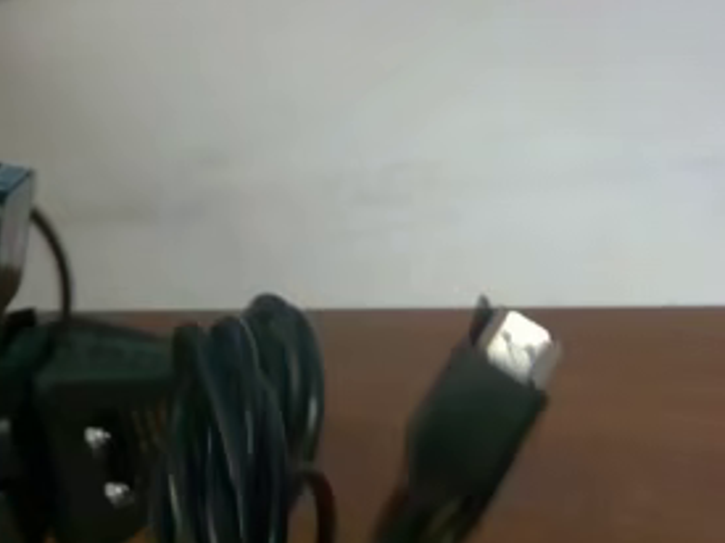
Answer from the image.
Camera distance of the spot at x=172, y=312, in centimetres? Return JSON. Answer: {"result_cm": 94.8}
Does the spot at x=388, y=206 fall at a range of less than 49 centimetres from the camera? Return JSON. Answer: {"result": false}
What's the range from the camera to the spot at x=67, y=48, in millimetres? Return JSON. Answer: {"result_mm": 794}
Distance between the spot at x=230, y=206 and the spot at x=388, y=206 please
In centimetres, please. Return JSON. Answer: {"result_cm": 16.9}
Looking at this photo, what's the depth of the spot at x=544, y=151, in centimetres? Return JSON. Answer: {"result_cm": 65.7}
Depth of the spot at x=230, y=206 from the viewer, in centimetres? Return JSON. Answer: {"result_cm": 82.5}
